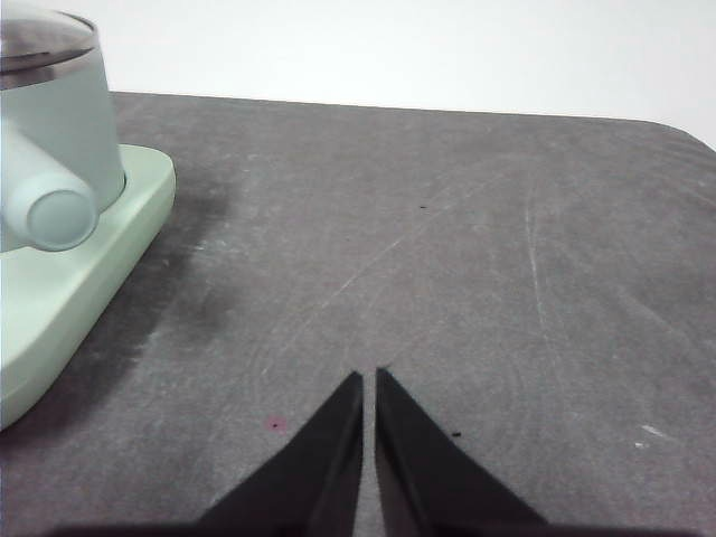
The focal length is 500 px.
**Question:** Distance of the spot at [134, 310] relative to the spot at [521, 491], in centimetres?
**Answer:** 24.3 centimeters

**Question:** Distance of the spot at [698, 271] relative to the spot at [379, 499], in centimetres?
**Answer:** 32.4 centimeters

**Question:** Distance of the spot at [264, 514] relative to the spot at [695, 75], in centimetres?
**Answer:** 79.6 centimeters

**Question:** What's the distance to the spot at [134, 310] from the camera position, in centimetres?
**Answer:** 31.6 centimeters

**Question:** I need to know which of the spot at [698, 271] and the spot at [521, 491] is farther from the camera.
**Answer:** the spot at [698, 271]

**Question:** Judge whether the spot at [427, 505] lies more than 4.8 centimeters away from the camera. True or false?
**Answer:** true

